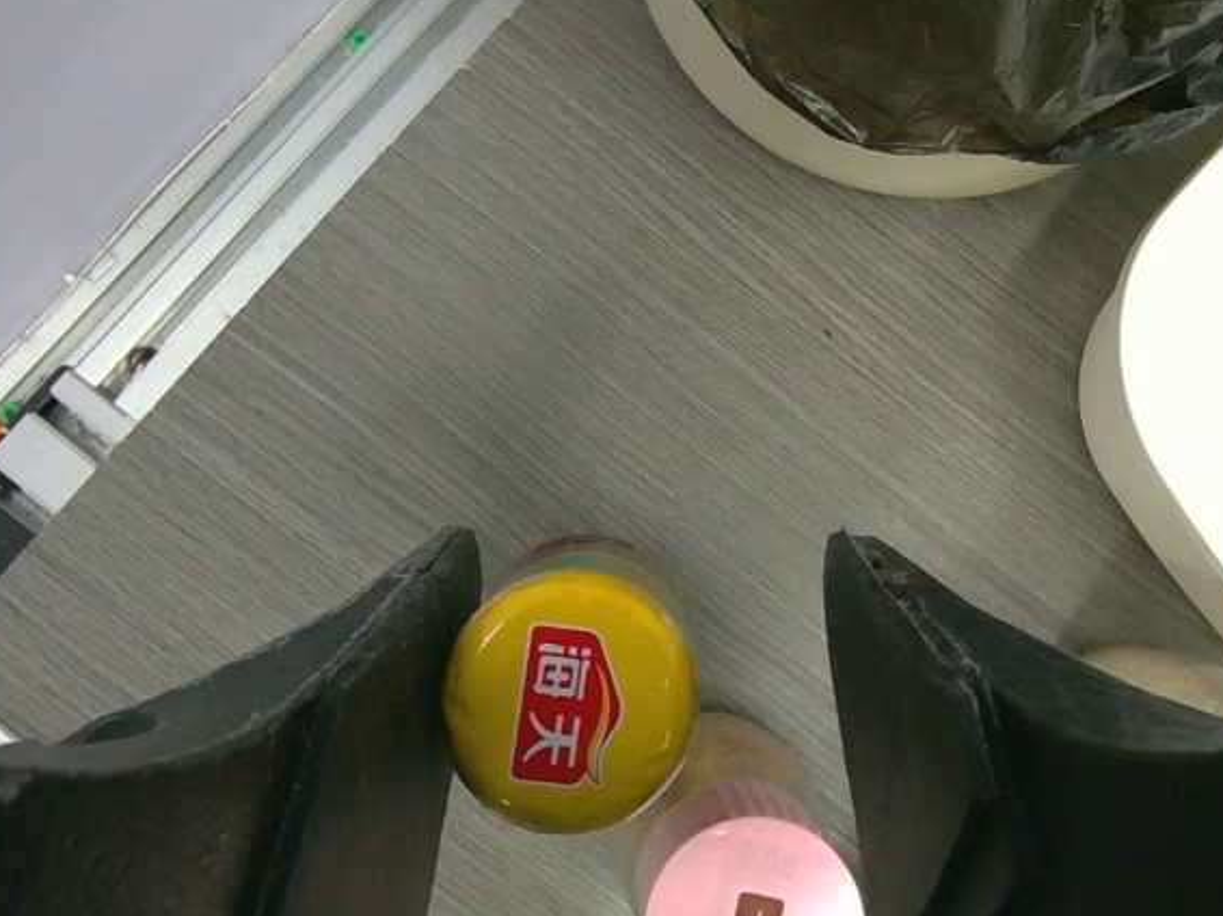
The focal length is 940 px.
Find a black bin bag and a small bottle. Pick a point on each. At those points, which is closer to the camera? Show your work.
Black bin bag: at (1029, 37), depth ≈ 18.1 cm
Small bottle: at (571, 668), depth ≈ 11.8 cm
Depths: 11.8 < 18.1
Answer: small bottle
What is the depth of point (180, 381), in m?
0.306
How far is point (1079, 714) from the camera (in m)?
0.077
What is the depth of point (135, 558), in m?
0.296
